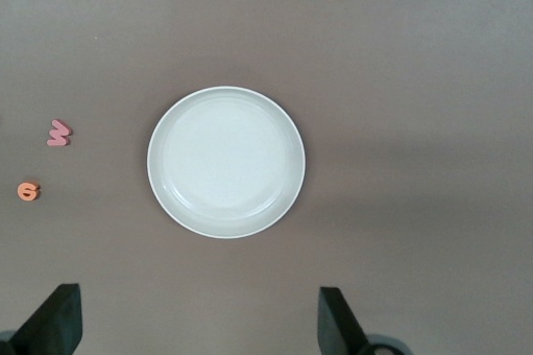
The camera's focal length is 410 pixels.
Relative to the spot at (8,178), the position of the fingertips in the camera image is lower.
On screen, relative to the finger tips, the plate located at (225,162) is higher.
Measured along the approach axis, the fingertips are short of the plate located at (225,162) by 0.37 meters.
